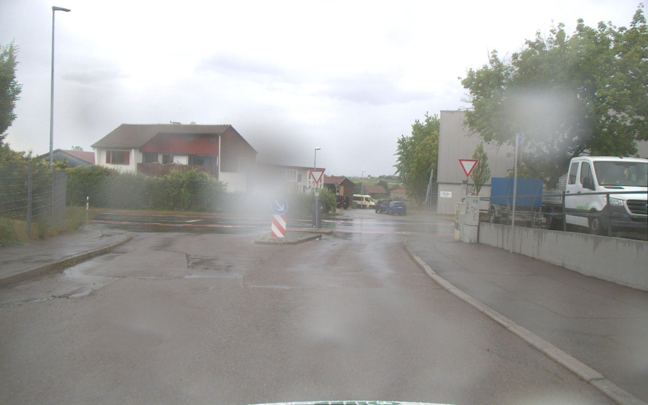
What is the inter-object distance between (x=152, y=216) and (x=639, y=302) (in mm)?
45148

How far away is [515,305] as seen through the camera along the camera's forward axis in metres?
7.84

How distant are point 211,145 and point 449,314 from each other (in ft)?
172

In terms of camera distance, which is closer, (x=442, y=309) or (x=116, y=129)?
(x=442, y=309)

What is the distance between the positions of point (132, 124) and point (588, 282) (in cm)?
5875

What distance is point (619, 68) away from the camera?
811 inches

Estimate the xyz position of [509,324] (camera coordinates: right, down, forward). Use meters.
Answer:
(2.27, 1.50, 6.87)

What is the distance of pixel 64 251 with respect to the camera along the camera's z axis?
13.2m

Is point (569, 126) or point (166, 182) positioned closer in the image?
point (569, 126)

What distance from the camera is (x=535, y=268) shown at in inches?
485

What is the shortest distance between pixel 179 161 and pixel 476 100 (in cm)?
4300

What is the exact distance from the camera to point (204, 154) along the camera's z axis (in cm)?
5789

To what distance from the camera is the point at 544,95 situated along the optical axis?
20529 millimetres

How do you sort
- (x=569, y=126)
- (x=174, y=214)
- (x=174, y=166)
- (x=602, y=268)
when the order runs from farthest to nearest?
1. (x=174, y=166)
2. (x=174, y=214)
3. (x=569, y=126)
4. (x=602, y=268)

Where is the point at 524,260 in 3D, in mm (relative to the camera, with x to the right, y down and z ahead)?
(4740, 1422, 13253)

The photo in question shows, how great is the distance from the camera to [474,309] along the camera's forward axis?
312 inches

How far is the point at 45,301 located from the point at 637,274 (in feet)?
31.5

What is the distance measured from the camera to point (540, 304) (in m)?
7.88

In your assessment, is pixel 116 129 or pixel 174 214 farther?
pixel 116 129

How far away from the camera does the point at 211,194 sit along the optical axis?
4765 cm

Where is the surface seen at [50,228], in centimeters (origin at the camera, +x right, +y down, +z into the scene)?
(-913, 92, 1786)

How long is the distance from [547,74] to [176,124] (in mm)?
49105

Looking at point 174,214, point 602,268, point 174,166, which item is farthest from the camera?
point 174,166
